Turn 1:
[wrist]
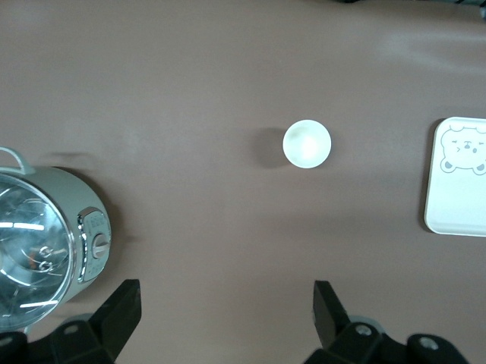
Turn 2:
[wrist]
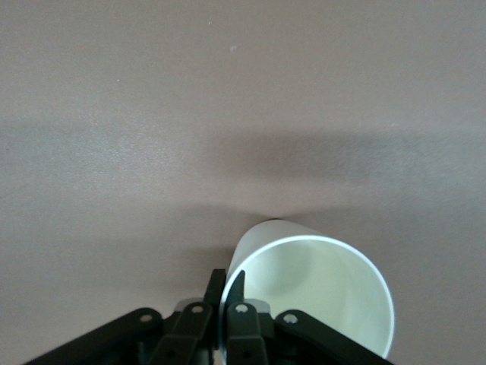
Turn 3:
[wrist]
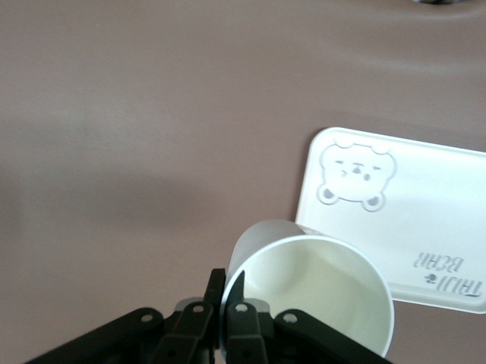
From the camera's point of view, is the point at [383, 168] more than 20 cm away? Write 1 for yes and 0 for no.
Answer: 1
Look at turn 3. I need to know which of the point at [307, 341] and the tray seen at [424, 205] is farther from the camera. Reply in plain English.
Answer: Given the point at [307, 341] and the tray seen at [424, 205], the farther one from the lens is the tray seen at [424, 205].
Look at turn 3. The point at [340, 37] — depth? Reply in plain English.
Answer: The point at [340, 37] sits 37 cm from the camera.
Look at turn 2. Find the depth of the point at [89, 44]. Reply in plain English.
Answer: The camera sees the point at [89, 44] at a depth of 19 cm.
